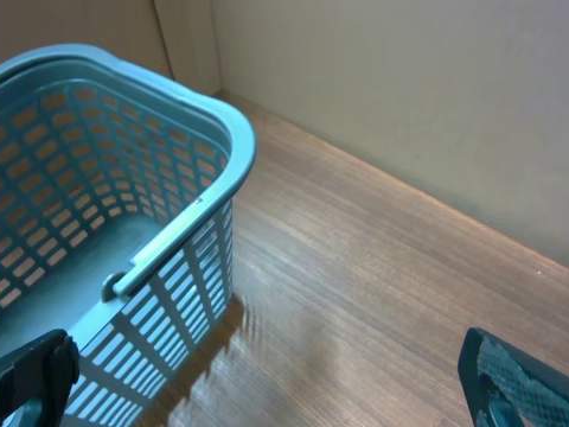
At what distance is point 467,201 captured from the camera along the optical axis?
0.605 meters

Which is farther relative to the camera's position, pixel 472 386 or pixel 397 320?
pixel 397 320

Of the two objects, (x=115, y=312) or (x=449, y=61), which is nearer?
(x=115, y=312)

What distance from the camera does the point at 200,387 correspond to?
0.454m

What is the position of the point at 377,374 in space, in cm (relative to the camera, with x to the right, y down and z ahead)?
(11.1, 19.2, 46.2)

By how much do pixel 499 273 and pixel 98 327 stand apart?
51.8 centimetres

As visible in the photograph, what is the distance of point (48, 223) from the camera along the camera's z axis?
0.473m

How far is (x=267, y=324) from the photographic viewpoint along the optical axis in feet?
1.640

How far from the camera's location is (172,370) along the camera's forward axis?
412mm

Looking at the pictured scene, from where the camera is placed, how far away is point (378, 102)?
23.34 inches

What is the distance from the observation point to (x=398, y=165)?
64.7cm

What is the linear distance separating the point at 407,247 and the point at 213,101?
14.55 inches

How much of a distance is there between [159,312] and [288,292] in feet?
0.803

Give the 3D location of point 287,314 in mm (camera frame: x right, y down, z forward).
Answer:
(3, 134, 508)

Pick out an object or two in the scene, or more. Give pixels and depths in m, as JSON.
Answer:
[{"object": "basket", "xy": [167, 85], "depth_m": 0.346}]

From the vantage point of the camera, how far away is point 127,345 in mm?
291

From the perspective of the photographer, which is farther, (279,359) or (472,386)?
(279,359)

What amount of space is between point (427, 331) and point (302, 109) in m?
0.428
